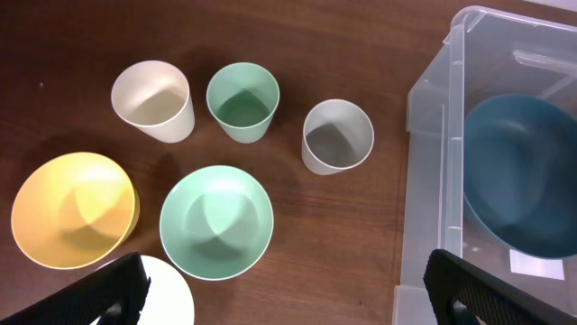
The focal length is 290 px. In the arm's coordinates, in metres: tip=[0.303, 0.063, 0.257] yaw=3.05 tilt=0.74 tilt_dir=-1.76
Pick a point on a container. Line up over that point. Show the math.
Container: pixel (508, 54)
Going straight down, the gripper lands at: (269, 252)
Error right in the picture ~ 0.273 m
Error up in the picture ~ 0.224 m
Picture right, in the arm's axes = (cos(yaw), sin(yaw)) = (cos(3.05), sin(3.05)) = (-0.996, 0.091)
Picture up, in the arm's axes = (-sin(yaw), cos(yaw)) = (-0.091, -0.996)
Move = error right * picture right + error up * picture up = 0.273 * (-0.996, 0.091) + 0.224 * (-0.091, -0.996) = (-0.292, -0.198) m
Target = tip + move = (0.303, 0.063) + (-0.292, -0.198) = (0.011, -0.135) m
Distance to move = sqrt((-0.292)**2 + (-0.198)**2) = 0.353 m
Lined up before moving (within 0.02 m)? 0.353 >= 0.02, so no
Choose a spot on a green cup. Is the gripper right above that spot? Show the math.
Green cup: pixel (217, 221)
Going straight down, the gripper lands at: (269, 252)
Error right in the picture ~ -0.063 m
Error up in the picture ~ 0.035 m
Picture right, in the arm's axes = (cos(yaw), sin(yaw)) = (cos(3.05), sin(3.05)) = (-0.996, 0.091)
Picture up, in the arm's axes = (-sin(yaw), cos(yaw)) = (-0.091, -0.996)
Move = error right * picture right + error up * picture up = -0.063 * (-0.996, 0.091) + 0.035 * (-0.091, -0.996) = (0.060, -0.041) m
Target = tip + move = (0.303, 0.063) + (0.060, -0.041) = (0.363, 0.022) m
Distance to move = sqrt(0.060**2 + (-0.041)**2) = 0.073 m
Lined up (within 0.02 m)? 0.073 >= 0.02, so no
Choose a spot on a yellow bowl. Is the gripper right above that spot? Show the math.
Yellow bowl: pixel (77, 204)
Going straight down, the gripper lands at: (269, 252)
Error right in the picture ~ -0.230 m
Error up in the picture ~ 0.052 m
Picture right, in the arm's axes = (cos(yaw), sin(yaw)) = (cos(3.05), sin(3.05)) = (-0.996, 0.091)
Picture up, in the arm's axes = (-sin(yaw), cos(yaw)) = (-0.091, -0.996)
Move = error right * picture right + error up * picture up = -0.230 * (-0.996, 0.091) + 0.052 * (-0.091, -0.996) = (0.224, -0.073) m
Target = tip + move = (0.303, 0.063) + (0.224, -0.073) = (0.527, -0.010) m
Distance to move = sqrt(0.224**2 + (-0.073)**2) = 0.236 m
Lined up (within 0.02 m)? 0.236 >= 0.02, so no
